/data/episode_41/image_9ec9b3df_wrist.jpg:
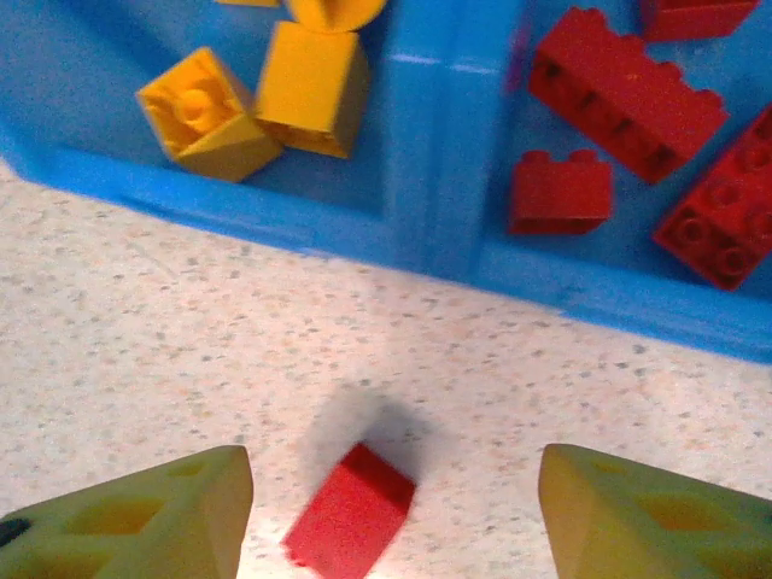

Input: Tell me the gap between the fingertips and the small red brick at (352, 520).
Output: The gap is 87 mm.
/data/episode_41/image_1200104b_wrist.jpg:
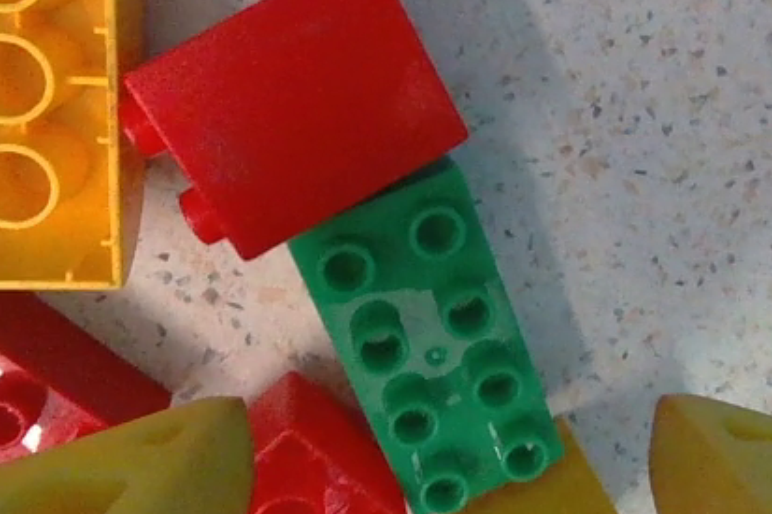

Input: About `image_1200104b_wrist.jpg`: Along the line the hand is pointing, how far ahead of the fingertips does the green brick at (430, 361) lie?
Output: 32 mm forward.
